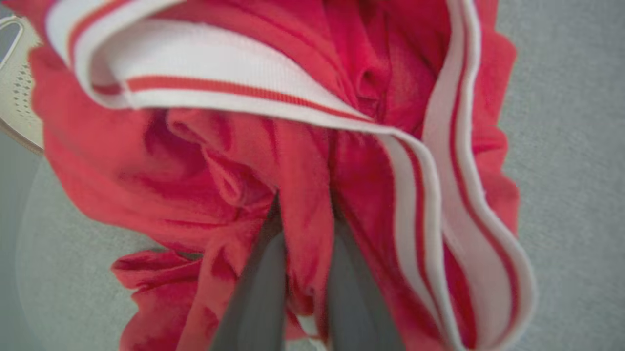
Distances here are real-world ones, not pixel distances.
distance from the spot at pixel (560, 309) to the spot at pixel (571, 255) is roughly 29 mm
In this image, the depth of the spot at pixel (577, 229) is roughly 114 mm.
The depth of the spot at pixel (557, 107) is 118 mm.
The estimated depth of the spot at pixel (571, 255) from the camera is 114 mm.
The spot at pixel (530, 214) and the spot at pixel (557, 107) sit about 58 mm from each other.
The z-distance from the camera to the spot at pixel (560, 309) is 115 mm.
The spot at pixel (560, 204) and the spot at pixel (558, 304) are 51 mm apart.
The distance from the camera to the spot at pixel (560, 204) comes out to 116 mm.
